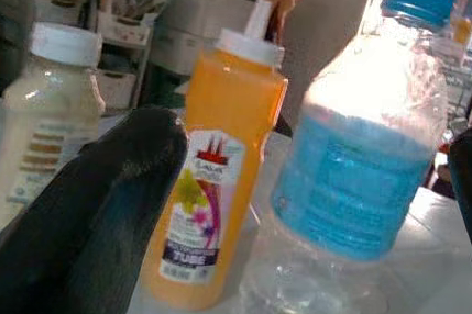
> Suppose someone mistakenly exchanged the positions of the bottle at (x=236, y=87) and the white cap at (x=67, y=44). Would the bottle at (x=236, y=87) end up on the right or left of the white cap at (x=67, y=44) from this camera's view?
left
> If a detector's box for the white cap at (x=67, y=44) landed squarely on the bottle at (x=236, y=87), is the box displaced to the left or right of where it belongs?
right
